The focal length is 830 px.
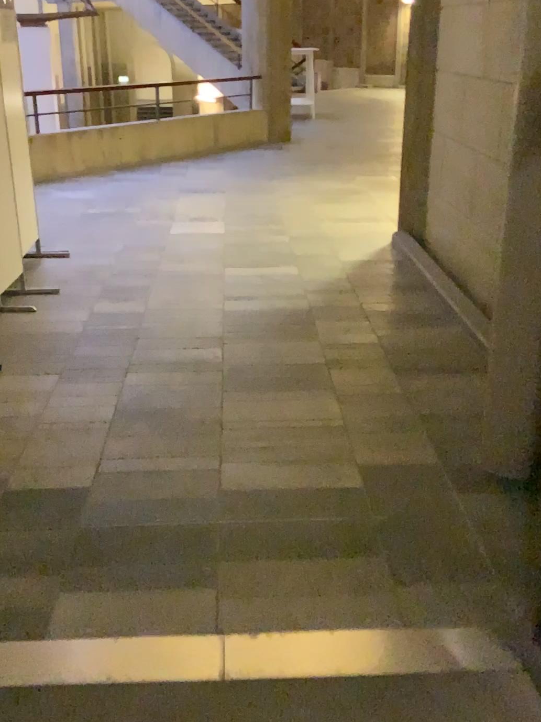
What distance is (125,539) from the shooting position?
2615 mm

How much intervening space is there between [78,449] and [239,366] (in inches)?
39.4

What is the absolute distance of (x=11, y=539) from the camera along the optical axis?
260 centimetres

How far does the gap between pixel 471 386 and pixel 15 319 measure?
246 centimetres

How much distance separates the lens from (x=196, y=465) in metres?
3.07

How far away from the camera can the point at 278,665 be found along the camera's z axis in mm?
2117

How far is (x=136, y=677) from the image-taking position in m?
2.07

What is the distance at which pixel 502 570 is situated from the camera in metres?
2.44

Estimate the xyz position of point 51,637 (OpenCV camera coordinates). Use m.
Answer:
(-0.57, 0.72, 2.20)

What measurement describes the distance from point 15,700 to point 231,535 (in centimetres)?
84

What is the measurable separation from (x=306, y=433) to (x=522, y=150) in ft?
4.40

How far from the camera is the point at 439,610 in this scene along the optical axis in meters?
2.29

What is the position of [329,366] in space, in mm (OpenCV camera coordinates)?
(277, 26, 3916)

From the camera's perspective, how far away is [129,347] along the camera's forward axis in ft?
13.7

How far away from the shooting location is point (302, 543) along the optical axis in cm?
260

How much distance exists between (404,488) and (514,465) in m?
0.40

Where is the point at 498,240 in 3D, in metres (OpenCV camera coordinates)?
(0.74, -0.39, 2.72)
